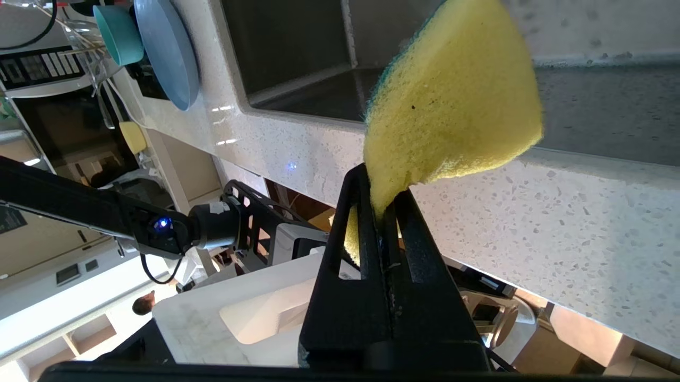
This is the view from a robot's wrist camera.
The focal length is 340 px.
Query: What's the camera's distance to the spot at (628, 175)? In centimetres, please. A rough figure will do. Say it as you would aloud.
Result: seventeen centimetres
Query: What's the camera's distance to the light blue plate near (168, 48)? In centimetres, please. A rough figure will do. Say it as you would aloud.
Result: fifty-six centimetres
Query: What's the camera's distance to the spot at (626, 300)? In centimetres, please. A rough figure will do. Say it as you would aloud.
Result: nineteen centimetres
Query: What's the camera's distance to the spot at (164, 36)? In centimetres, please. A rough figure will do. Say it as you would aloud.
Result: fifty-five centimetres
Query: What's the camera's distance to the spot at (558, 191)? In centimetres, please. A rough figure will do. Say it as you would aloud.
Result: twenty centimetres
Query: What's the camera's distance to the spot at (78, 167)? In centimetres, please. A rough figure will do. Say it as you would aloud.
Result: one hundred twenty-three centimetres
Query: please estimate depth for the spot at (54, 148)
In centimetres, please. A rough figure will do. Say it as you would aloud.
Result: one hundred seventeen centimetres
